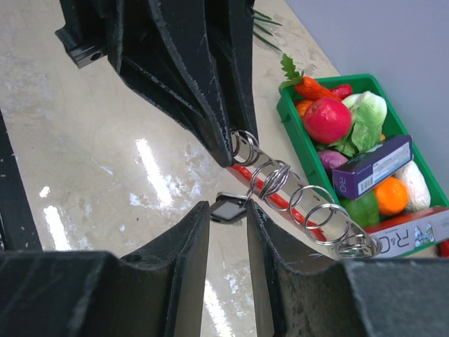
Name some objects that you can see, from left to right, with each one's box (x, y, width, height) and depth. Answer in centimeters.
1. green plastic bin: [277, 74, 172, 132]; 50.2 cm
2. orange carrot: [281, 53, 61, 48]; 52.2 cm
3. orange carrot: [295, 100, 19, 19]; 54.1 cm
4. red pomegranate: [302, 97, 50, 48]; 46.1 cm
5. green cabbage: [325, 91, 62, 66]; 50.8 cm
6. purple box: [333, 135, 80, 64]; 43.7 cm
7. green bell pepper: [340, 191, 40, 36]; 46.2 cm
8. orange fruit: [373, 177, 35, 39]; 49.4 cm

